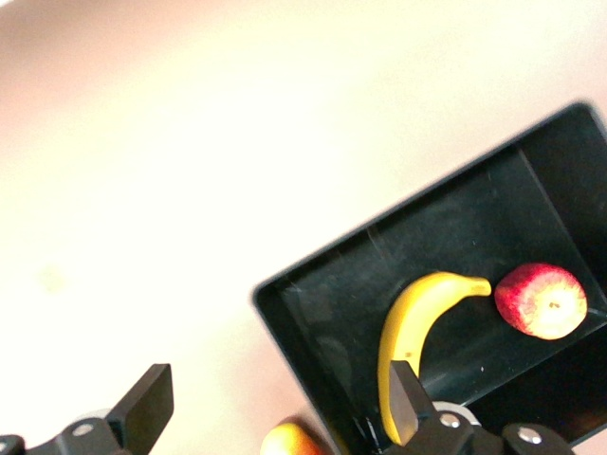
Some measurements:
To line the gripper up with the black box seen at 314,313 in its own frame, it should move 1.8 centimeters to the right and 4.5 centimeters down.
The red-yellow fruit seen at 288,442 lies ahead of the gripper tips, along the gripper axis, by 17.8 centimeters.
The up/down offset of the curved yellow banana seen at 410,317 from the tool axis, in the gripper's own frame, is 3.8 centimeters down.
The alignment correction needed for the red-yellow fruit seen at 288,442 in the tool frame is 0.7 centimeters to the left and 16.0 centimeters down.
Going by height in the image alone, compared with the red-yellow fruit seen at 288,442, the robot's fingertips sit higher.
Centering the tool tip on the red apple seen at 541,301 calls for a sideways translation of 22.3 centimeters to the right.
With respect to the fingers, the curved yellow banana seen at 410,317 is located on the right.
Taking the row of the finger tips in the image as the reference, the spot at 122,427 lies below it.
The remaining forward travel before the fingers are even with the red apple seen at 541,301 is 16.7 centimeters.
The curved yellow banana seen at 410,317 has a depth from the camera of 35.7 centimeters.
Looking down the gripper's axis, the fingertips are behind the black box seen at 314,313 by 22.6 centimeters.
